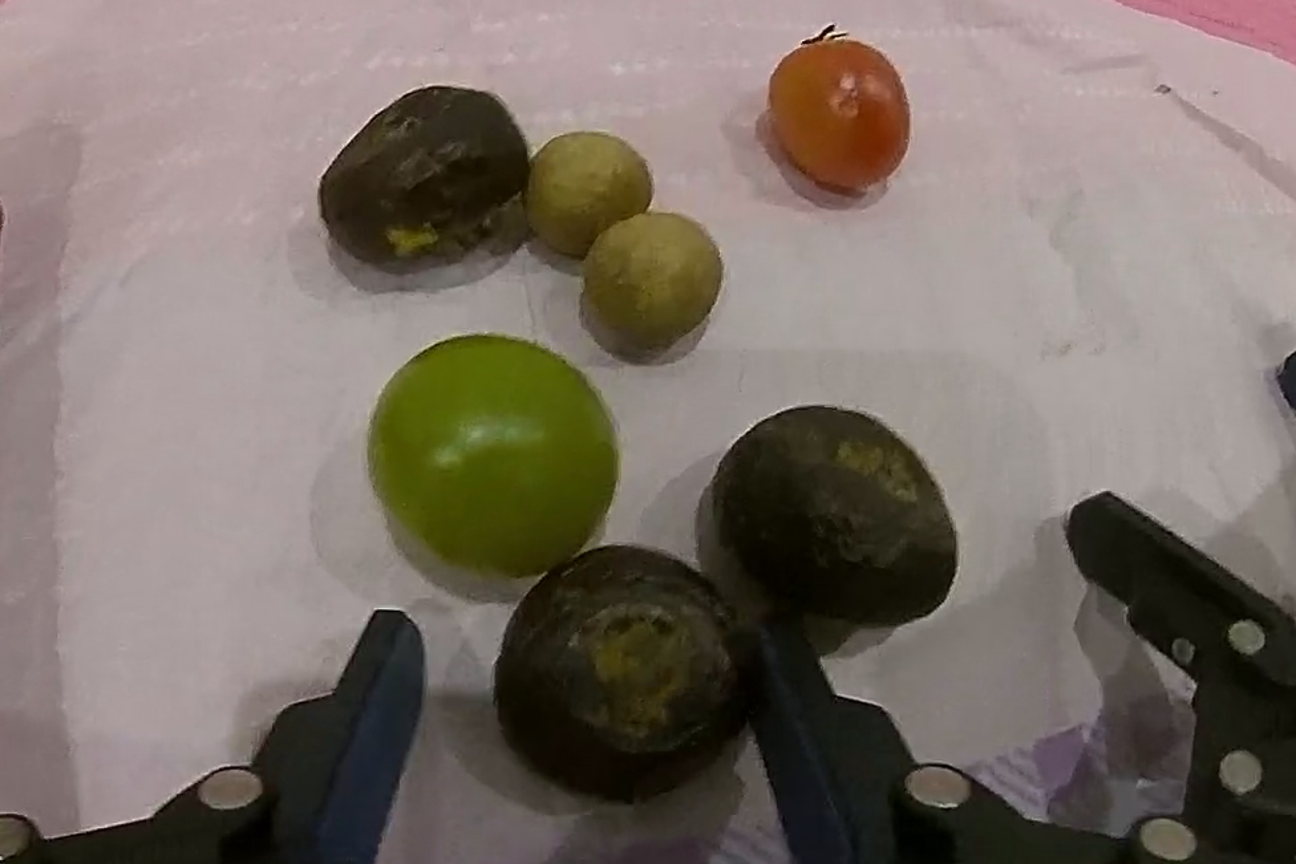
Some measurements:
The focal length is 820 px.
Input: In three-dimensional space, how far apart are the red tomato near (838, 104) and the green fruit near (491, 438) in mm?
Output: 107 millimetres.
Input: Please work out how wide the green fruit near (491, 438) is. Report lengths in mm.
Output: 36 millimetres.
Input: Which is nearer in depth, the red tomato near (838, 104) or the green fruit near (491, 438)?
Output: The green fruit.
Input: I need the width of the dark fruit near (624, 672). Report lengths in mm.
Output: 36 millimetres.
